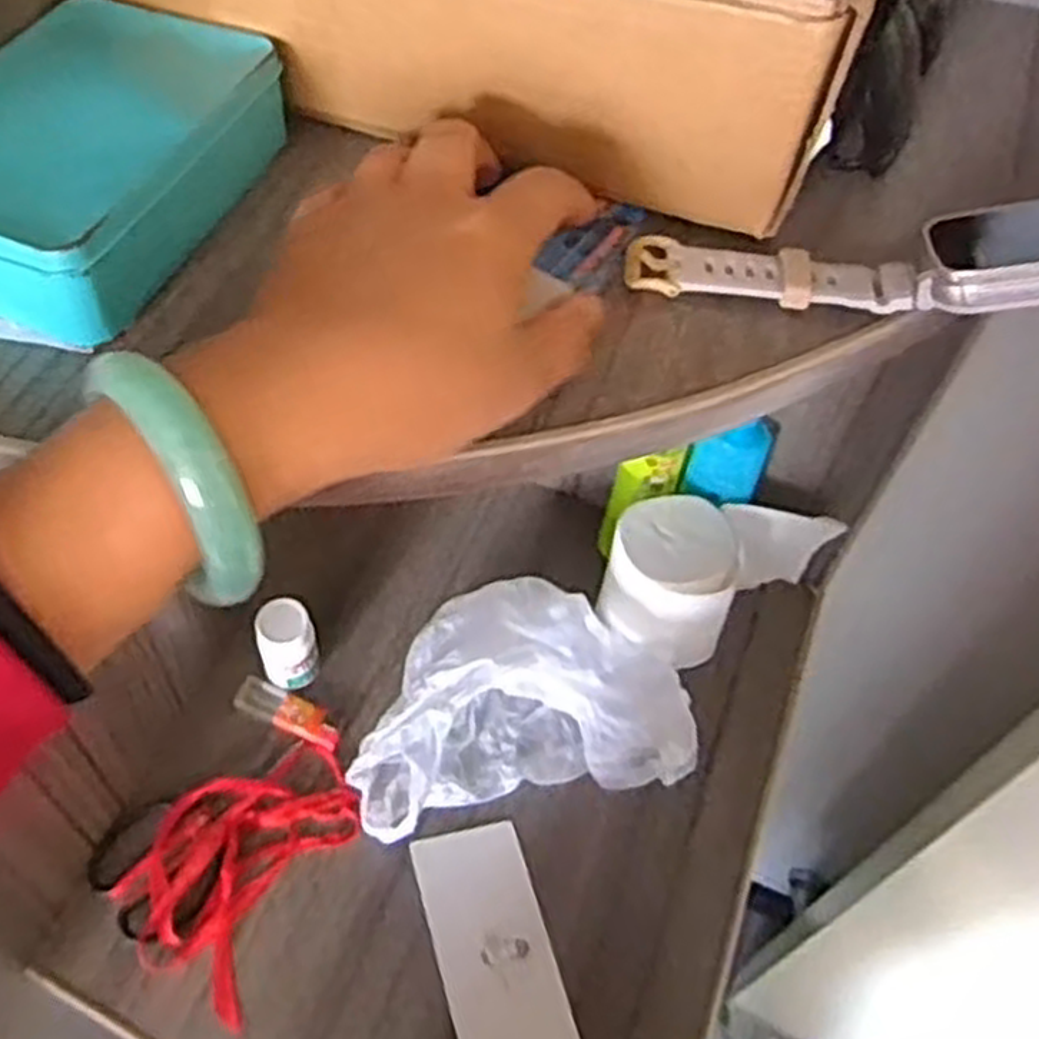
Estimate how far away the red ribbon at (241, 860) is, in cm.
65.3
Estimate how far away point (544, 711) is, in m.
0.616
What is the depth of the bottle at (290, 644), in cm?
70.5
